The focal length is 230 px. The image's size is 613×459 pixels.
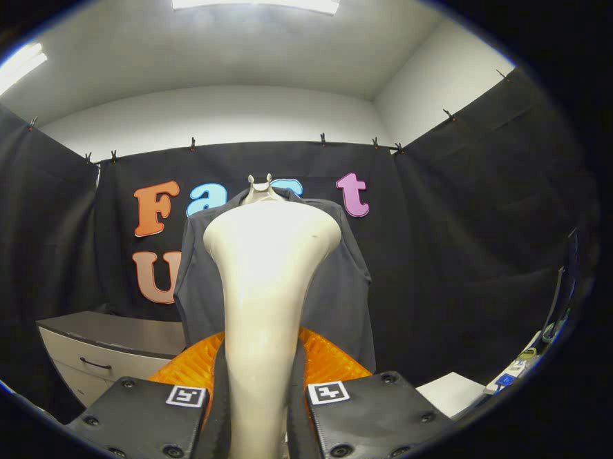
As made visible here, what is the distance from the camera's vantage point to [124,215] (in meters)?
0.943

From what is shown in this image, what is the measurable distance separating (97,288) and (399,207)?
1818mm

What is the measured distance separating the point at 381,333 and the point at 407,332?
0.587 ft

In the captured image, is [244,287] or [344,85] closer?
[244,287]

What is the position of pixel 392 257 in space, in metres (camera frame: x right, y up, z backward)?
(0.488, -0.175, -1.204)

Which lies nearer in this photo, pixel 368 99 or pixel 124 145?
pixel 124 145

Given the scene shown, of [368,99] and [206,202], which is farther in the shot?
[368,99]

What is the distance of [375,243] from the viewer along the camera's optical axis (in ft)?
3.972

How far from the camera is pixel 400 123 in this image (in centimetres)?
196.5

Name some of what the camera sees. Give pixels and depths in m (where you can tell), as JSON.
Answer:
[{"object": "pale hanger", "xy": [258, 189]}, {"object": "grey-topped cabinet", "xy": [108, 350], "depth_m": 0.300}, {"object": "square black-and-white marker", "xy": [186, 396], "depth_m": 0.049}, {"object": "black cloth wall", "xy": [475, 254]}, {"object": "dark jacket", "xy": [343, 288], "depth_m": 0.477}, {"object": "garment steamer", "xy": [264, 288], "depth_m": 0.113}]

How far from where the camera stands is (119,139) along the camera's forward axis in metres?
1.337

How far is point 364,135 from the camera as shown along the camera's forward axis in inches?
81.00

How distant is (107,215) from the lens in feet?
2.968

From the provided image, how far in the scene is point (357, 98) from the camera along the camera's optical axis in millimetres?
2239

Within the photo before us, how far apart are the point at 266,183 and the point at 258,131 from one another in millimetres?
1455

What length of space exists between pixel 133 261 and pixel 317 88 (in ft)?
8.475

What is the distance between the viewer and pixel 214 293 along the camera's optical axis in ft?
1.425

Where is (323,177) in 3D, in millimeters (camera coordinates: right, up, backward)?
(102, 332, -1247)
